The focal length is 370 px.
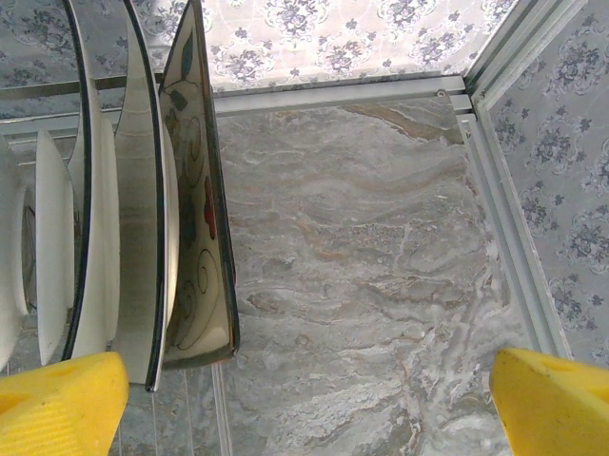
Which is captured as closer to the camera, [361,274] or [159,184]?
[159,184]

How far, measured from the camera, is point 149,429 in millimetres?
339

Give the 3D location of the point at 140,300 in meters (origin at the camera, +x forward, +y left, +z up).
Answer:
(0.174, 0.078, -0.034)

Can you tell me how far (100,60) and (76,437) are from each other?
0.41 m

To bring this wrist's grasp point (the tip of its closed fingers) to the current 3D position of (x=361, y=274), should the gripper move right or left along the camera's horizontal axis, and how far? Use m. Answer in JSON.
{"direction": "right", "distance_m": 0.058}

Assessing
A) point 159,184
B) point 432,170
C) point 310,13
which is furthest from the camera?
point 432,170

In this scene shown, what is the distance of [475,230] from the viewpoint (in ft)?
1.37

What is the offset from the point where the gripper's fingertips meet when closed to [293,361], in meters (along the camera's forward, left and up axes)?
(0.271, 0.013, -0.096)

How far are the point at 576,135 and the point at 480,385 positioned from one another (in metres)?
0.28

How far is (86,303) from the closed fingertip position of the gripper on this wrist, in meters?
0.11

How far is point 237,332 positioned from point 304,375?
22.3 cm

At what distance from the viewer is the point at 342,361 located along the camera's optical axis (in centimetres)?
36.8

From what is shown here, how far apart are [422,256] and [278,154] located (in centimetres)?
19.8

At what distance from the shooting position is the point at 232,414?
1.139 feet

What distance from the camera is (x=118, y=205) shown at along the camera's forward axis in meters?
0.21

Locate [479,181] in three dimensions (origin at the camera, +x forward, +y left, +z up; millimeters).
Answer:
(438, -205, 55)

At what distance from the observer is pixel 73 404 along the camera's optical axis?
7.4cm

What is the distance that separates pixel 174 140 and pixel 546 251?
439 mm

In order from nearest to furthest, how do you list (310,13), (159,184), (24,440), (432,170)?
(24,440) → (159,184) → (310,13) → (432,170)

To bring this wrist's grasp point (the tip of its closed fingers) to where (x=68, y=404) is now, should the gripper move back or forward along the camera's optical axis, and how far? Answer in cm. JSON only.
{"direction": "back", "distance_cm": 2.0}

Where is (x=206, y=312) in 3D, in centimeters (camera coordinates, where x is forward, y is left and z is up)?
(21.5, 5.7, -4.8)

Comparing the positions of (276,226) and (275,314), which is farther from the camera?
(276,226)

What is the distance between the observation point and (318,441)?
346 mm

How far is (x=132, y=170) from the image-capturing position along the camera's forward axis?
0.673 ft

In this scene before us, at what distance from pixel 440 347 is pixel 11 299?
14.47 inches

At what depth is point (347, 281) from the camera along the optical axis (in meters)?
0.39
